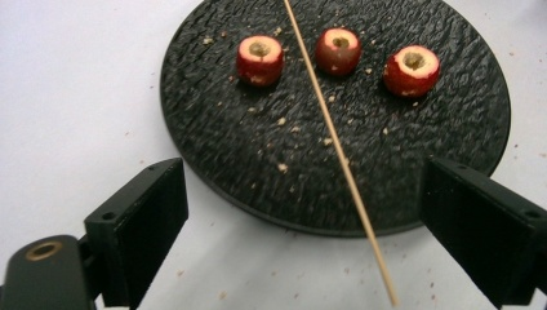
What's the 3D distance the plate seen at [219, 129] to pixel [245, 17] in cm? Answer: 9.6 centimeters
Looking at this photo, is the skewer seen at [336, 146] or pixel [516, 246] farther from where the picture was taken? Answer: the skewer seen at [336, 146]
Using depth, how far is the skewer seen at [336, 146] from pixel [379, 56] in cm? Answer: 9.2 centimeters
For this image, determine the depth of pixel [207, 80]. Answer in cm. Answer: 17.6 centimeters
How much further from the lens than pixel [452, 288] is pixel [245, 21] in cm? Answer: 6.4 centimeters
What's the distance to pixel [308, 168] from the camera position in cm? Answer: 15.2 centimeters
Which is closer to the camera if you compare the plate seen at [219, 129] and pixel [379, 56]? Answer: the plate seen at [219, 129]
